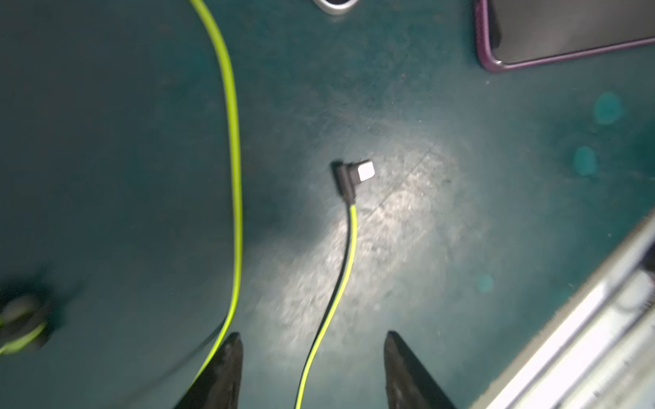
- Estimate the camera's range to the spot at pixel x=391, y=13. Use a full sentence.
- In camera coordinates, the spot at pixel x=391, y=13 has a depth of 130 mm.
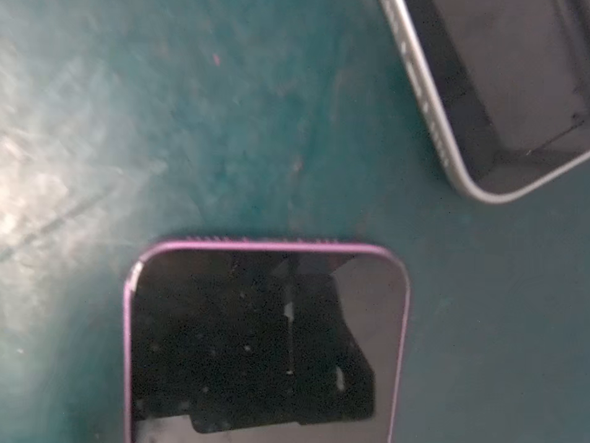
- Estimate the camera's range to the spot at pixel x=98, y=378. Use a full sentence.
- In camera coordinates, the spot at pixel x=98, y=378 has a depth of 104 mm.
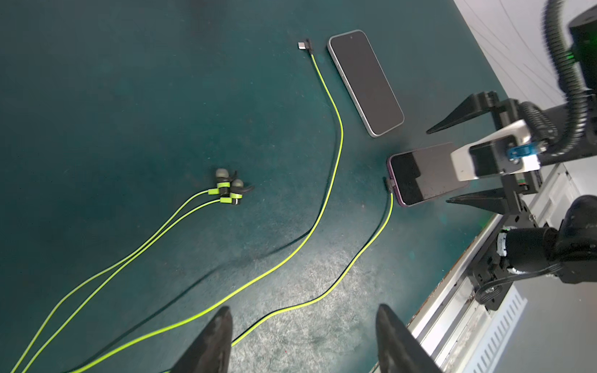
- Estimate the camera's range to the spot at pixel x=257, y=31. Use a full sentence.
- In camera coordinates, the spot at pixel x=257, y=31 has a depth of 309 mm.
